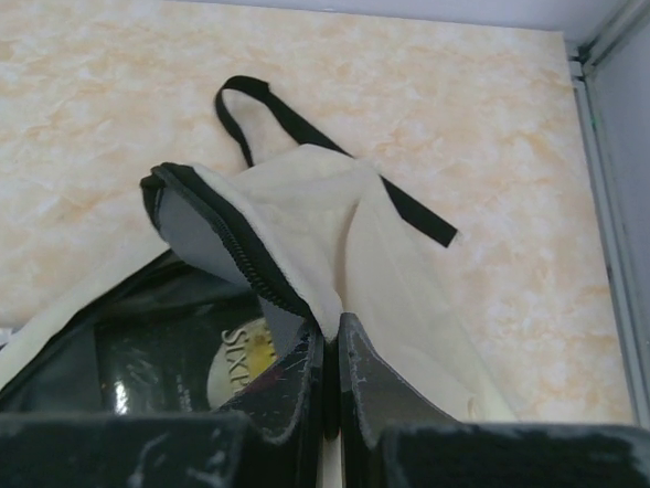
Prompt: Guess how far the spot at (401,243) is from the lens. Measure in metres.
Response: 0.47 meters

Prompt: Camera-to-spot at (59,340) range (metres)?
Response: 0.38 meters

Prompt: How much farther from the camera is the spot at (403,50) than the spot at (89,437) (metres)?
Response: 0.52 meters

Prompt: Looking at this photo, what's the depth of the spot at (567,22) (metres)?
Response: 0.58 meters

Prompt: In this picture, how far from the camera is the spot at (627,245) (metres)?
Response: 0.55 meters

